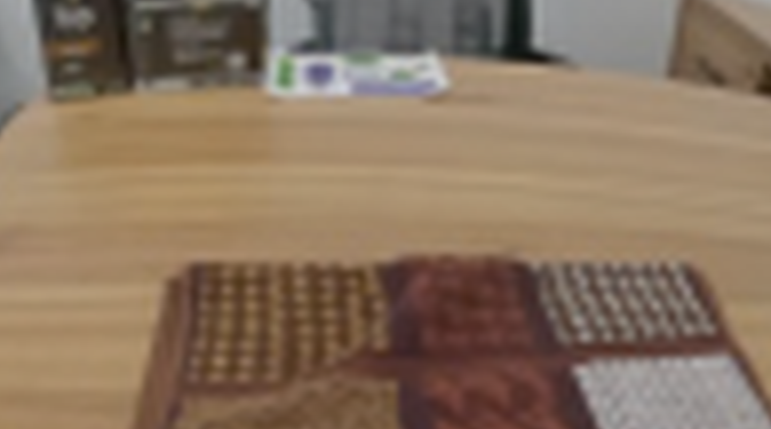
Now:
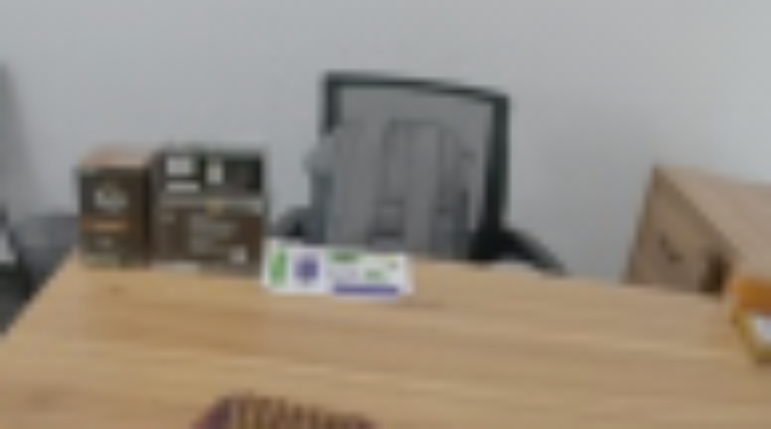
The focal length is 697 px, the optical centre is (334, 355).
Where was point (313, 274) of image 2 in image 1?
[328, 77]
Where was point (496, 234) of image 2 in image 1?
[524, 53]
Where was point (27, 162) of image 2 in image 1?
[2, 52]
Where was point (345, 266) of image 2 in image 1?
[365, 68]
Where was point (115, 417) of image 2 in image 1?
[87, 250]
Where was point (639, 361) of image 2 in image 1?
[730, 155]
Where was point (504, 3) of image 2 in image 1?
out of view
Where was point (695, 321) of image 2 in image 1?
out of view
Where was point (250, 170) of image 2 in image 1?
out of view
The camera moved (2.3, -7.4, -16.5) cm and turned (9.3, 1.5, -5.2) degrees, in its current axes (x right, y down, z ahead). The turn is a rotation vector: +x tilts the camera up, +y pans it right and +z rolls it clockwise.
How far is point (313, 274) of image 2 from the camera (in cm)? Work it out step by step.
Same point in image 1: (328, 77)
Lens distortion: too large to triangulate
Estimated depth ~ 92.6 cm
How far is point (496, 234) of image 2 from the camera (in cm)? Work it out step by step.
Same point in image 1: (524, 53)
Lens distortion: too large to triangulate
Estimated depth ~ 146.5 cm
